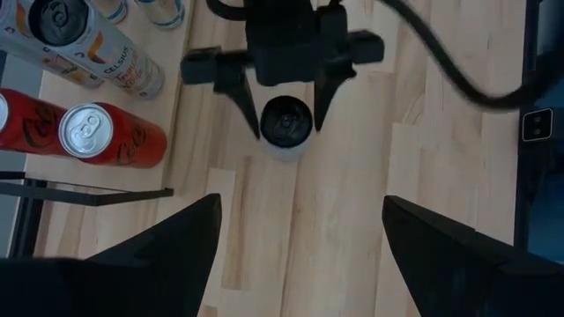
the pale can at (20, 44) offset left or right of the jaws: left: 27cm
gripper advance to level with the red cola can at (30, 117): 19cm
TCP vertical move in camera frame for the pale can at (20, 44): up
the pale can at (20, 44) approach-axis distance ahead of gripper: 21cm
